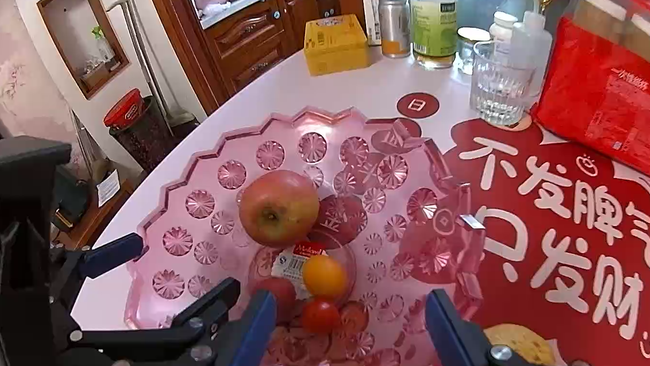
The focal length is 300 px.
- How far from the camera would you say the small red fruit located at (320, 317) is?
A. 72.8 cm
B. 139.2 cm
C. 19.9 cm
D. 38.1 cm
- C. 19.9 cm
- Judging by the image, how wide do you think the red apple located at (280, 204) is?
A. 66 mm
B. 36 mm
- A. 66 mm
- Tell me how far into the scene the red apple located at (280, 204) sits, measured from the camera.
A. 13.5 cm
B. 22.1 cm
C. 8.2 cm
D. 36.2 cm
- B. 22.1 cm
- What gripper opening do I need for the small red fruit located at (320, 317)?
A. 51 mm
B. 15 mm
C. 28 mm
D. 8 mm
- C. 28 mm
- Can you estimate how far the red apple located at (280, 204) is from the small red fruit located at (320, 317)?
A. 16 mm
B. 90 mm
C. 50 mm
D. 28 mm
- B. 90 mm
